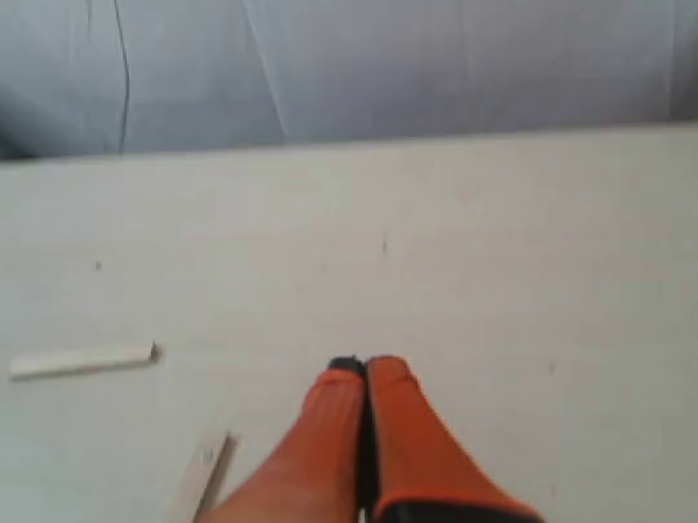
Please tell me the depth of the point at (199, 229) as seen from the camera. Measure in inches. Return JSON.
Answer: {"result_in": 24.5}
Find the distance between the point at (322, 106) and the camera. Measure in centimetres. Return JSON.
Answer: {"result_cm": 80.4}
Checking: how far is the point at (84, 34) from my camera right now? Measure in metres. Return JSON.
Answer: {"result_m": 0.791}
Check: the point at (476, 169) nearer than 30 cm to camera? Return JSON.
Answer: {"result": false}
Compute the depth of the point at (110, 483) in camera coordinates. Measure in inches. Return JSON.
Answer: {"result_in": 16.7}
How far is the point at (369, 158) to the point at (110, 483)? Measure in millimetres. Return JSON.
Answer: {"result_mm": 399}
